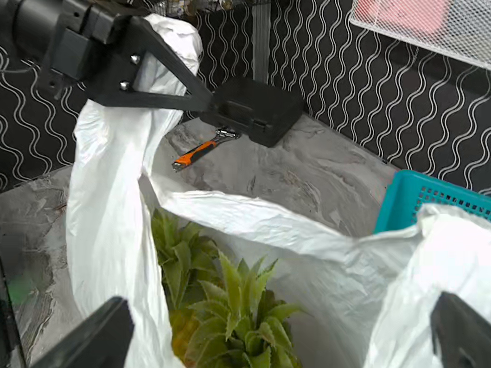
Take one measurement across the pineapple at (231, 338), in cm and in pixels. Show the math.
Actual span ~ 7.7 cm
Edge pixels: (191, 338), (291, 338)
Span in pixels = 291 - 191 = 100 px
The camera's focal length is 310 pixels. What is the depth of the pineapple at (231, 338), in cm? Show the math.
Depth = focal length * actual span / span in pixels = 310 * 7.7 / 100 = 23.9 cm
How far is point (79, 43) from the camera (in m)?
0.209
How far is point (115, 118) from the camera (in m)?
0.258
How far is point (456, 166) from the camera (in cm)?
69.3
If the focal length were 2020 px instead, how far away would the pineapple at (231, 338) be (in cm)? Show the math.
Depth = focal length * actual span / span in pixels = 2020 * 7.7 / 100 = 155.5 cm
